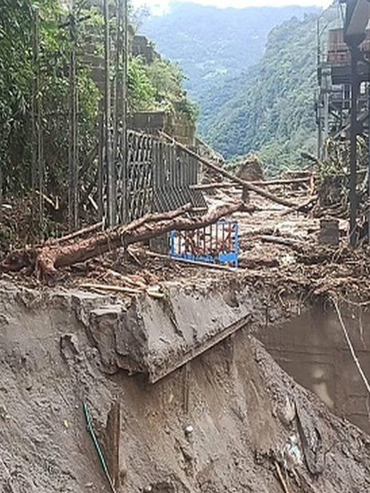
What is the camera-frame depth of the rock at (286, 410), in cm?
822.7
